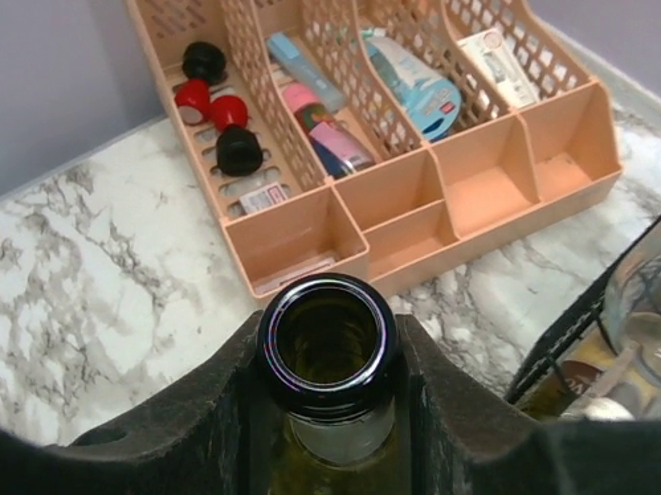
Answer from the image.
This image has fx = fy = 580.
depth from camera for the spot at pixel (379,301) The spot at pixel (379,301) sits about 126 millimeters away.
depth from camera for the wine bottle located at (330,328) The wine bottle located at (330,328) sits about 134 millimeters away.
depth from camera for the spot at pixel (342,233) The spot at pixel (342,233) sits about 425 millimeters away.
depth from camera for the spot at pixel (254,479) The spot at pixel (254,479) sits about 113 millimeters away.
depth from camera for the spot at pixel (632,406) The spot at pixel (632,406) sits about 249 millimeters away.
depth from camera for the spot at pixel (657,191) The spot at pixel (657,191) sits about 510 millimeters away.
